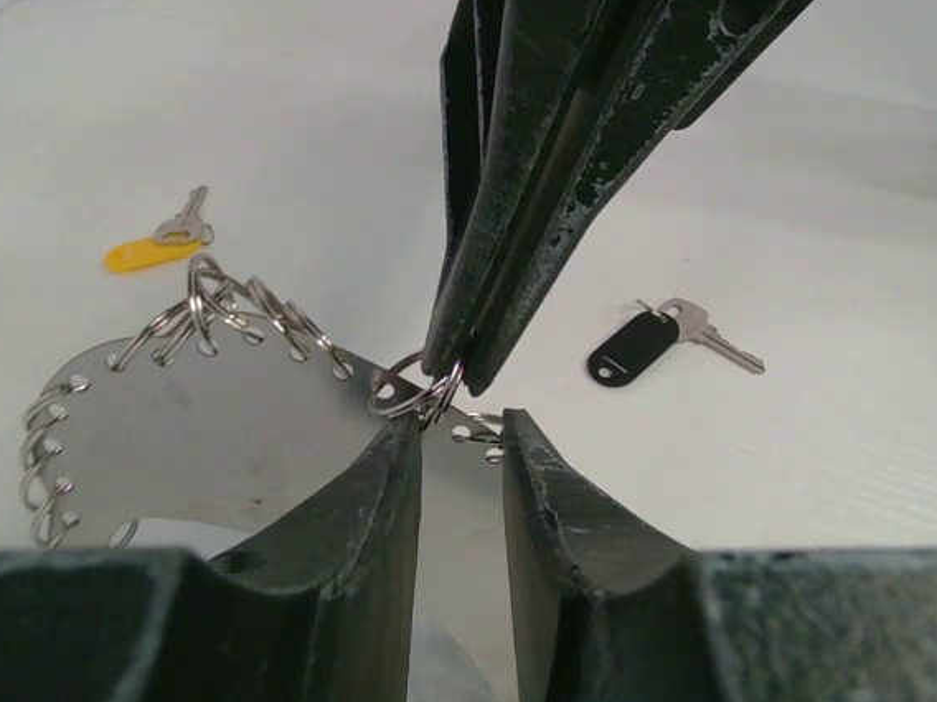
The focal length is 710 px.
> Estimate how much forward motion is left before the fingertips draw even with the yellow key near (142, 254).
Approximately 182 millimetres.
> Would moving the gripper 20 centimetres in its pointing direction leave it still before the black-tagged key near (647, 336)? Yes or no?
No
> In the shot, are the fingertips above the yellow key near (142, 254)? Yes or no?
No.
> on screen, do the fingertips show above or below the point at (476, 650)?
In the shot, the fingertips are above the point at (476, 650).
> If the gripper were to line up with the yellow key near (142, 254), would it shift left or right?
Looks like left.
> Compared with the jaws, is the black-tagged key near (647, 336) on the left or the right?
Confirmed: right.
